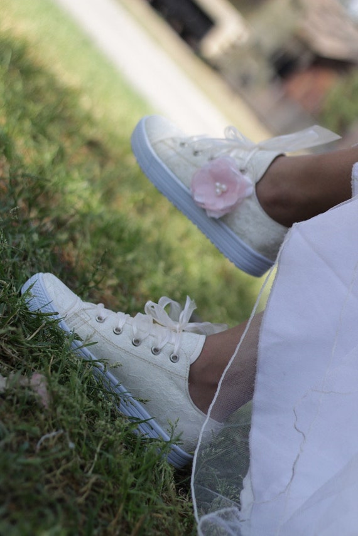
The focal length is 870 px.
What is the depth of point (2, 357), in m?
0.79
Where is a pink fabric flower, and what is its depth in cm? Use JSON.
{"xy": [220, 187], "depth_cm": 103.8}
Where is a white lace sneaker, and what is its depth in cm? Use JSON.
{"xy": [220, 183], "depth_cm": 103.9}
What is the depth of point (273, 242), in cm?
103.9
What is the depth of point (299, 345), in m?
0.78
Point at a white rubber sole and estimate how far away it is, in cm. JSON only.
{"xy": [106, 375], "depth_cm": 85.4}
